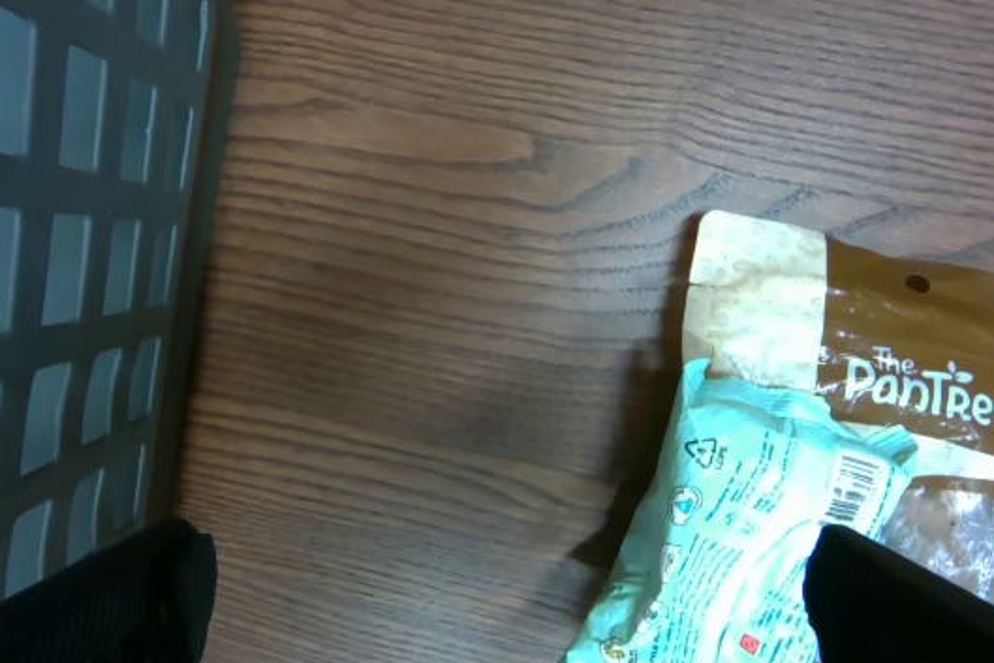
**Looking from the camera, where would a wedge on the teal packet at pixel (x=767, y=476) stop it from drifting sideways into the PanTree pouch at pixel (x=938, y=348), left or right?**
Right

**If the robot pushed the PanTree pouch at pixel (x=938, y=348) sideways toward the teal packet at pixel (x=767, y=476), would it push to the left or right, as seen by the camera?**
Left

